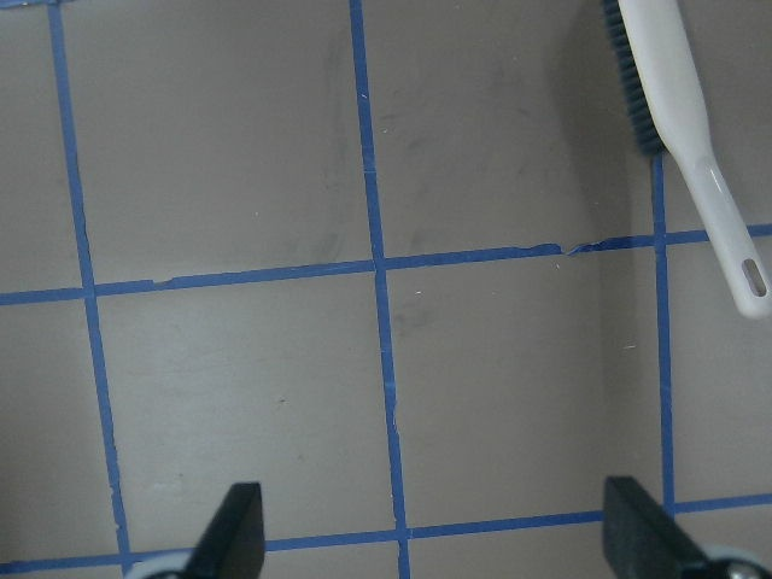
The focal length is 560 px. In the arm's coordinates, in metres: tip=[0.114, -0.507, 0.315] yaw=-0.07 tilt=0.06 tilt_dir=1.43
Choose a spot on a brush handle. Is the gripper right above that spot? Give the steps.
Brush handle: at (746, 276)
Where the gripper would land: (403, 343)
Offset right in the image ≈ 0.242 m
Offset up in the image ≈ 0.055 m
Image right, in the arm's axes = (cos(yaw), sin(yaw)) = (cos(-0.07), sin(-0.07)) = (0.998, -0.070)
Image up, in the arm's axes = (-sin(yaw), cos(yaw)) = (0.070, 0.998)
Move = offset right × image right + offset up × image up = 0.242 × (0.998, -0.070) + 0.055 × (0.070, 0.998) = (0.245, 0.038) m
New position = tip + move = (0.114, -0.507) + (0.245, 0.038) = (0.359, -0.469) m
Length of the move = √(0.245² + 0.038²) = 0.248 m
Lined up (within 0.02 m)? 0.248 ≥ 0.02, so no
